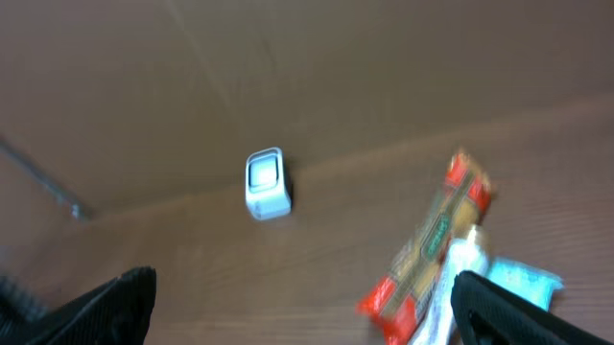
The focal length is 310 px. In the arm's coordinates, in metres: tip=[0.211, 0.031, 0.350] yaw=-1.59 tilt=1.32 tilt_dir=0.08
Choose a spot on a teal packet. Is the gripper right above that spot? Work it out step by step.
Teal packet: at (525, 281)
Where the gripper would land: below the image
Offset right in the image ≈ 0.158 m
Offset up in the image ≈ 0.152 m
Image right, in the arm's axes = (cos(yaw), sin(yaw)) = (cos(-1.59), sin(-1.59)) = (-0.019, -1.000)
Image up, in the arm's axes = (-sin(yaw), cos(yaw)) = (1.000, -0.019)
Move = offset right × image right + offset up × image up = 0.158 × (-0.019, -1.000) + 0.152 × (1.000, -0.019) = (0.149, -0.161) m
Goal = tip + move = (0.211, 0.031) + (0.149, -0.161) = (0.360, -0.130) m
Length of the move = √(0.149² + (-0.161)²) = 0.219 m
Lined up (within 0.02 m)? 0.219 ≥ 0.02, so no
